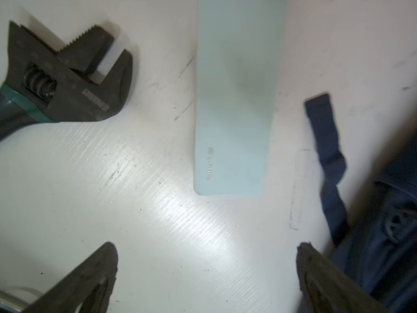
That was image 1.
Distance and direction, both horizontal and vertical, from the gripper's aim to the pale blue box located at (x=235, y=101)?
You'd go 25 mm to the right and 54 mm up.
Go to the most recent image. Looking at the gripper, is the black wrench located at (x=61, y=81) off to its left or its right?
My answer: left.
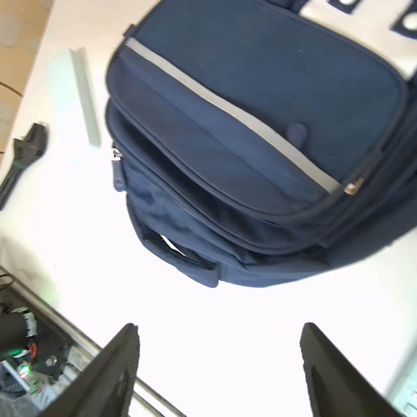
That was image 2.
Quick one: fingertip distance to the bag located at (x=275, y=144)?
I'd put it at 141 mm.
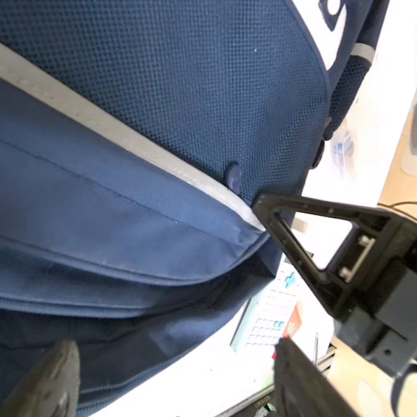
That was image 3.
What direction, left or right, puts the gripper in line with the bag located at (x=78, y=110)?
Left, I think.
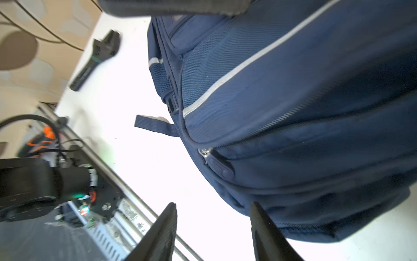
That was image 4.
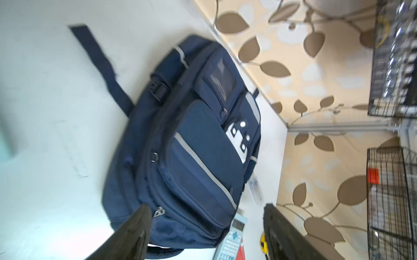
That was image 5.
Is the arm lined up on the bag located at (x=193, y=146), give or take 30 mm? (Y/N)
N
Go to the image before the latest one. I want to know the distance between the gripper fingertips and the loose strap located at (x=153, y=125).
249 mm in a straight line.
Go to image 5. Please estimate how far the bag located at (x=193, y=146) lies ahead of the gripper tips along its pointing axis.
Estimated 171 mm.
